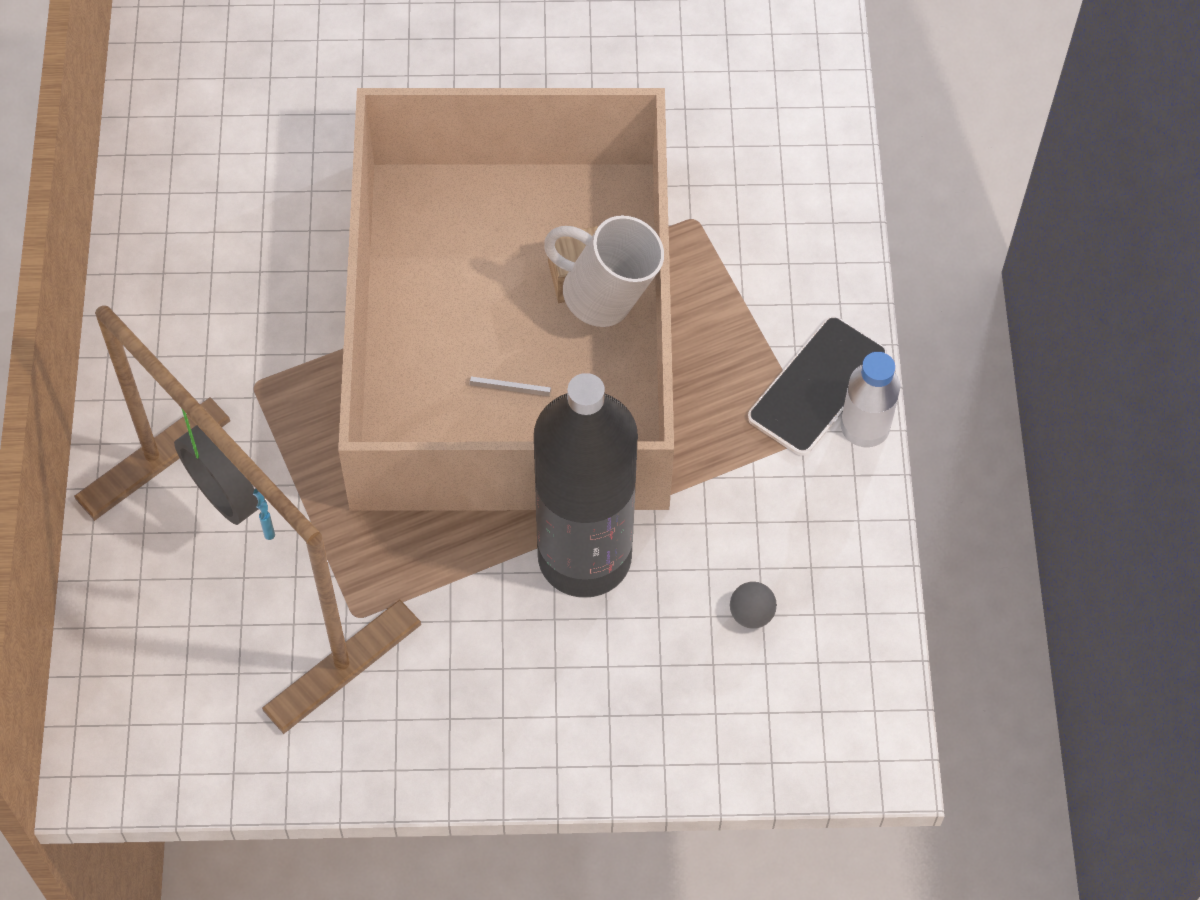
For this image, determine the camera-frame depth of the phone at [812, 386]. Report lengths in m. 2.25 metres.
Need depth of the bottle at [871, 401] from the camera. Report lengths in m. 2.16 metres.
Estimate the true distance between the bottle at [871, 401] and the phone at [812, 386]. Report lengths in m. 0.11 metres.
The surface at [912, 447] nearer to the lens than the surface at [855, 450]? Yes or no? No.
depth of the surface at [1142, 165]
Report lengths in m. 2.35 metres.
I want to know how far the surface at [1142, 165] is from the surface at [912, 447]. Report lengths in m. 0.70 metres.
